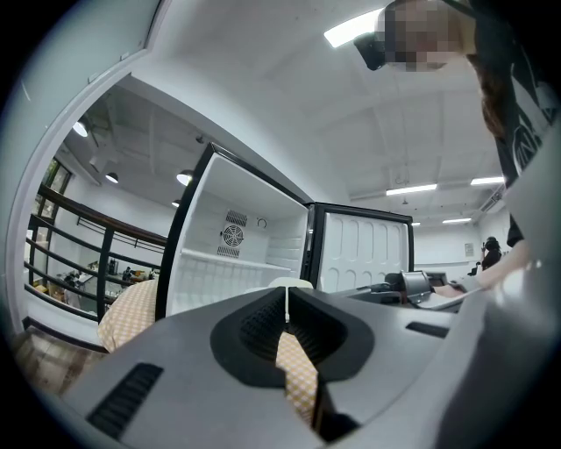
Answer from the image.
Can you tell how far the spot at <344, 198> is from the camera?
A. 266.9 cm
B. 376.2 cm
B
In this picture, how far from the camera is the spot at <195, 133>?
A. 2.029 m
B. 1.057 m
A
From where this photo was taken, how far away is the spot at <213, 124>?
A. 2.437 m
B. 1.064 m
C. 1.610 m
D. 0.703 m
B
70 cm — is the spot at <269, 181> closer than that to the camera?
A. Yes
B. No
A
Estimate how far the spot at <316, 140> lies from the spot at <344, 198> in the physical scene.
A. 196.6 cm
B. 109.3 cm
A
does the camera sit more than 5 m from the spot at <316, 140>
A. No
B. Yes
A
